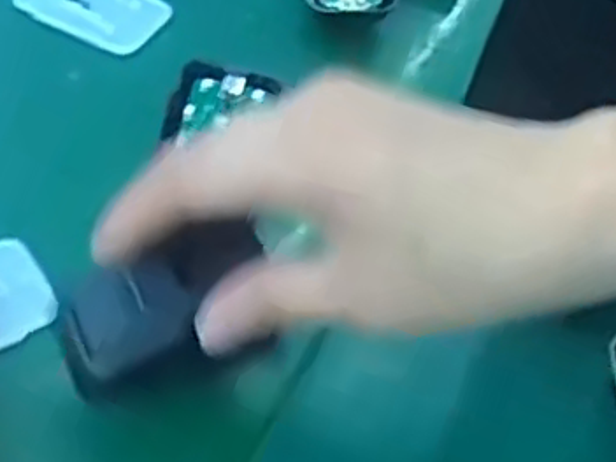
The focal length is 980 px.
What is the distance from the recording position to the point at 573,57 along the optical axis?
388mm

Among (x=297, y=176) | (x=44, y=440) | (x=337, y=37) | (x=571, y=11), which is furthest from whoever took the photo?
(x=337, y=37)

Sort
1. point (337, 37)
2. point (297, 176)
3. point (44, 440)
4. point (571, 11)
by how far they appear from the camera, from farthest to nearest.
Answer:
point (337, 37) → point (571, 11) → point (44, 440) → point (297, 176)

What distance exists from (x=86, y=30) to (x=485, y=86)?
0.183m

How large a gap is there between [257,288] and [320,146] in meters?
0.053

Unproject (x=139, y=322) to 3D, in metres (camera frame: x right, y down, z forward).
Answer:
(-0.050, 0.027, 0.291)

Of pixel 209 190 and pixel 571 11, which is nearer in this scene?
pixel 209 190

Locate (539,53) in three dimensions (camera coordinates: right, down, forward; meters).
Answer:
(0.091, -0.070, 0.394)

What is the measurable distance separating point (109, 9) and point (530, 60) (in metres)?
0.198

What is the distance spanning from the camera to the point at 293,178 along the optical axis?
243 millimetres

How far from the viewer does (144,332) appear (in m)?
0.289

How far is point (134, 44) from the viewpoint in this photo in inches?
17.62

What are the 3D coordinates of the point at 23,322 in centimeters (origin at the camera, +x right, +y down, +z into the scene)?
(-10.3, 3.3, 35.0)

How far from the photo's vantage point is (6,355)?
1.128 ft

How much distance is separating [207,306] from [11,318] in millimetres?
105

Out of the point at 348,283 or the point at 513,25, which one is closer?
the point at 348,283

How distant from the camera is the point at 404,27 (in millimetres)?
475

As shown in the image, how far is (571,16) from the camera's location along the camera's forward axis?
377 mm

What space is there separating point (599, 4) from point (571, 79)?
36mm

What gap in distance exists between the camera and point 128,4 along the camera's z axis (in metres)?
0.465

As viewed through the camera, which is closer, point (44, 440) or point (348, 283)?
point (348, 283)

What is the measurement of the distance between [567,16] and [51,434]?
245 millimetres

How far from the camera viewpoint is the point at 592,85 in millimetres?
392
